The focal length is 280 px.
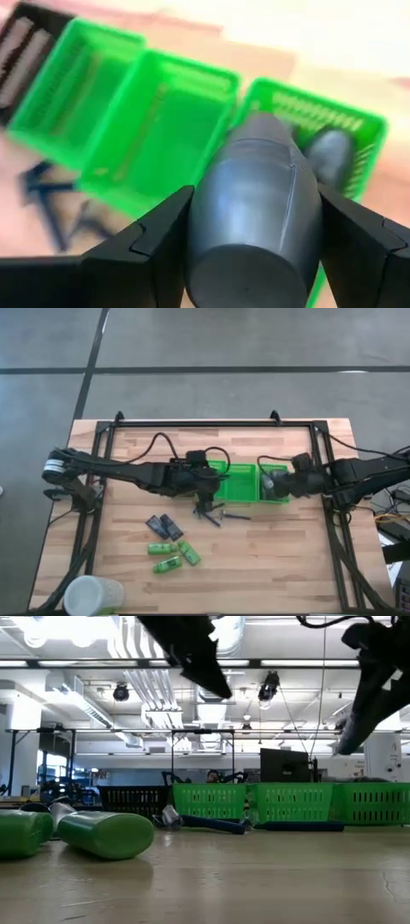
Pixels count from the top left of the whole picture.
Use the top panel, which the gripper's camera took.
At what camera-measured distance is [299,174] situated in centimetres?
8.2

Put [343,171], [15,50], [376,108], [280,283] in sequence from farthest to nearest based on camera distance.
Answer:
1. [15,50]
2. [376,108]
3. [343,171]
4. [280,283]

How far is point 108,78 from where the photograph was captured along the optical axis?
364 millimetres

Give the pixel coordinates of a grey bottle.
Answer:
(252, 201)

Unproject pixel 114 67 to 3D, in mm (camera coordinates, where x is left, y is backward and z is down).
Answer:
(113, -364, -109)

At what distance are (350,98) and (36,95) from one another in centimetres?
33.6

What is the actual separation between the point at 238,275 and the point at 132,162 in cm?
26.2

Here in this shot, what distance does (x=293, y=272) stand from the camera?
6.5 centimetres

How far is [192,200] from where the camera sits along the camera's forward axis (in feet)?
0.29

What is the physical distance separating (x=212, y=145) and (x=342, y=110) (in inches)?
4.18

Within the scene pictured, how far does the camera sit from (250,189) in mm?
75

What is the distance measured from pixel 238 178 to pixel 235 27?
28.8 cm

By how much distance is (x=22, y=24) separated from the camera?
1.272 ft

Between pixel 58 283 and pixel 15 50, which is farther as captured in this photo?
pixel 15 50

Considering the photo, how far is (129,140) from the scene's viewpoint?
0.31 m

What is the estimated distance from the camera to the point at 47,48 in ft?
1.32

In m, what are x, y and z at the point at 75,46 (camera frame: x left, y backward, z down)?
(0.152, -0.341, -0.127)

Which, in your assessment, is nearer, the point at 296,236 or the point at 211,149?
the point at 296,236
